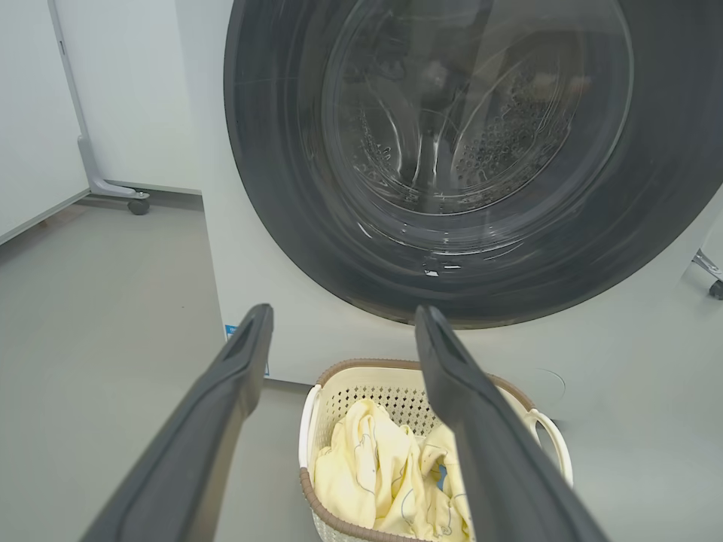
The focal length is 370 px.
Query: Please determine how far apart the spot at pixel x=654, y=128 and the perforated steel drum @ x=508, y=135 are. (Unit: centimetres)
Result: 13 centimetres
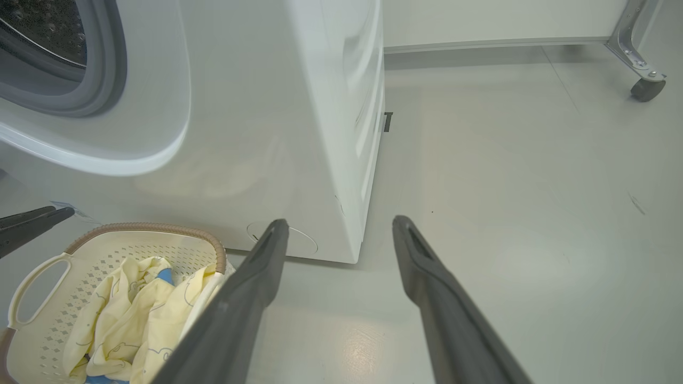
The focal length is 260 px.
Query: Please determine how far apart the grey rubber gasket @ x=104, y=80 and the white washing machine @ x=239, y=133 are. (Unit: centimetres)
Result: 13 centimetres
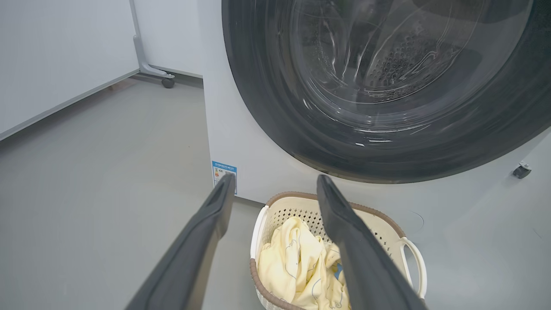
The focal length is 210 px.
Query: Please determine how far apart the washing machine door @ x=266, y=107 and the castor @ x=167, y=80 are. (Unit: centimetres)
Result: 88 centimetres
